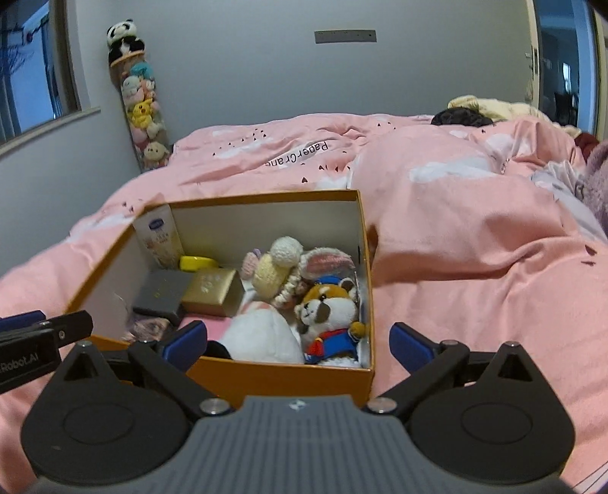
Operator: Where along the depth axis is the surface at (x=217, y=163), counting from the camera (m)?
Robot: Approximately 0.71 metres.
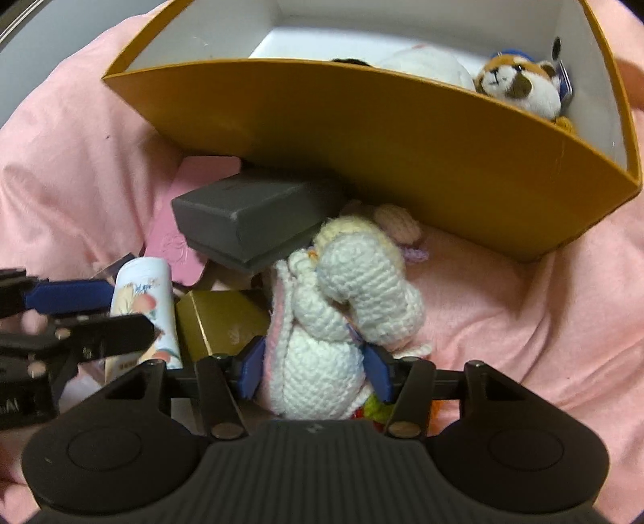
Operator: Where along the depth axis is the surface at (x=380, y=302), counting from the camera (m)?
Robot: Approximately 0.12 metres.
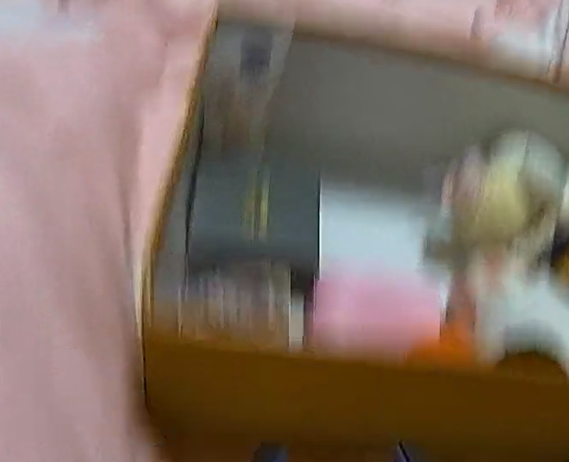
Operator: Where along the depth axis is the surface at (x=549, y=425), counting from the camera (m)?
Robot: Approximately 0.26 metres.
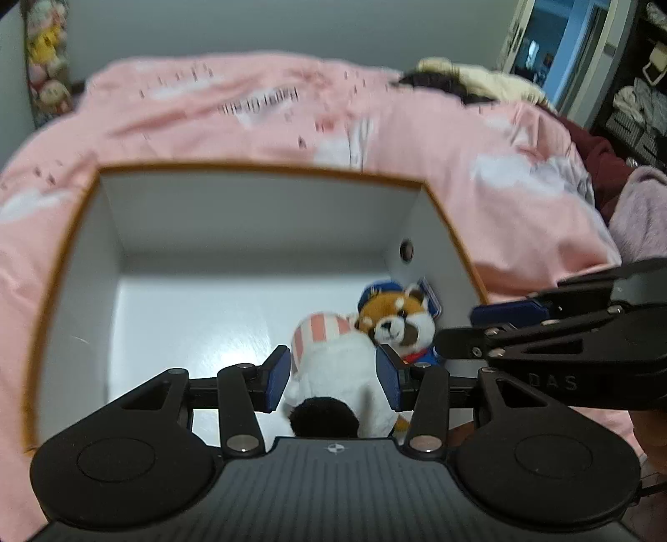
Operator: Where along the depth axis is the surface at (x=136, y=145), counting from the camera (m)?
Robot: Approximately 0.32 metres.
